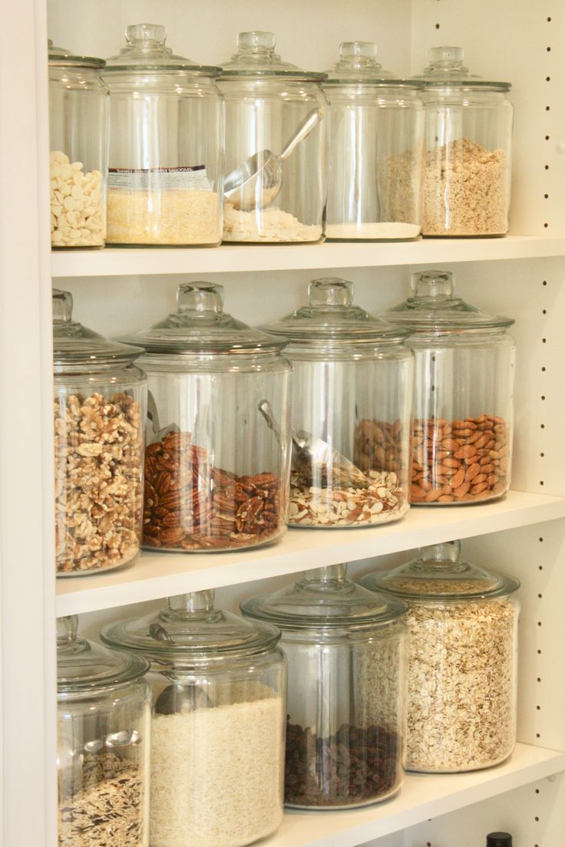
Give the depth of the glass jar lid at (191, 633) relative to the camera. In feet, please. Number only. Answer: 6.9
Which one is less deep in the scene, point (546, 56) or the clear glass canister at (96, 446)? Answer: clear glass canister at (96, 446)
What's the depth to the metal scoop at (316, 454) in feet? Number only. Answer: 7.2
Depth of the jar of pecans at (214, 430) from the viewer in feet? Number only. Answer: 6.8
